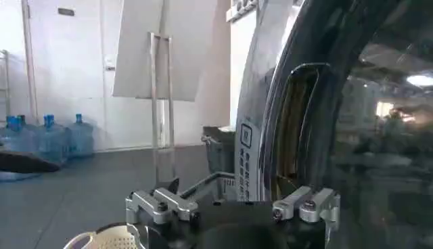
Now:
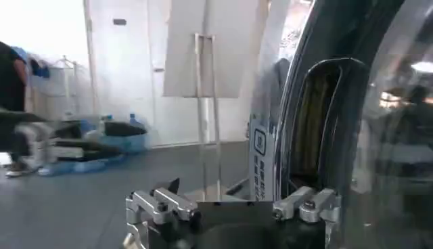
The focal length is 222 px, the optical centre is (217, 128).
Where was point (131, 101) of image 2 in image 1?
[78, 101]
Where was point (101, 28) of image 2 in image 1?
[43, 16]
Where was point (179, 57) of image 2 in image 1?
[133, 55]
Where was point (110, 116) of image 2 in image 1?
[51, 116]
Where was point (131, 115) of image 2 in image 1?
[77, 116]
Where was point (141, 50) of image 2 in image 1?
[91, 45]
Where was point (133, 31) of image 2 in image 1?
[83, 25]
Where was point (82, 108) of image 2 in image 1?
[15, 106]
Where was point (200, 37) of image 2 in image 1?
[156, 37]
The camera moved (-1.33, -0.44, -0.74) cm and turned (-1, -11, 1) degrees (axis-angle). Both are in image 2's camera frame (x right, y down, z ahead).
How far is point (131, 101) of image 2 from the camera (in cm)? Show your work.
Same point in image 1: (78, 101)
Lens distortion: small
Without the rotation = (78, 101) rotated by (1, 11, -1) degrees = (131, 102)
Disparity in y = 102 - 101 = 1 px, too small to triangulate
Depth ≈ 340.0 cm
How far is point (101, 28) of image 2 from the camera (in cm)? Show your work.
Same point in image 1: (43, 16)
Lens distortion: small
Without the rotation = (43, 16) rotated by (1, 11, -1) degrees = (101, 27)
Disparity in y = 27 - 28 = -1 px, too small to triangulate
Depth ≈ 315.0 cm
